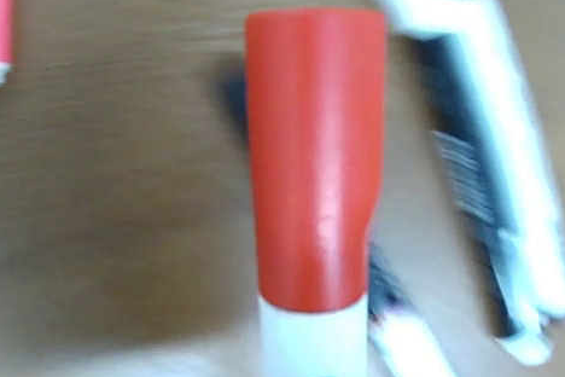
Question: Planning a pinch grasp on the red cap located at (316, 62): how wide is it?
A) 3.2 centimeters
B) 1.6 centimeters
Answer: B)

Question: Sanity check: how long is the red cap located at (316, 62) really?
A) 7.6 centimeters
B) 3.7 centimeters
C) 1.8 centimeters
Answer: B)

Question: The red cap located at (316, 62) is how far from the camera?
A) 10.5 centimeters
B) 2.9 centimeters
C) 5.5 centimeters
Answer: C)

